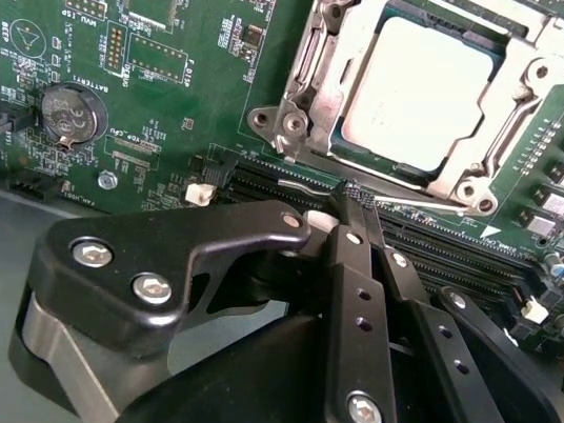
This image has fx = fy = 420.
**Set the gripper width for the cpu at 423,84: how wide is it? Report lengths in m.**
0.044 meters.

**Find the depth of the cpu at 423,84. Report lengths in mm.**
137 millimeters.

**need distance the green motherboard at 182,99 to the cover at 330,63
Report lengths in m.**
0.056 meters.

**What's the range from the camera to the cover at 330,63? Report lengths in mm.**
137 millimeters.

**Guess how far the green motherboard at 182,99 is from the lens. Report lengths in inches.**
6.0 inches.

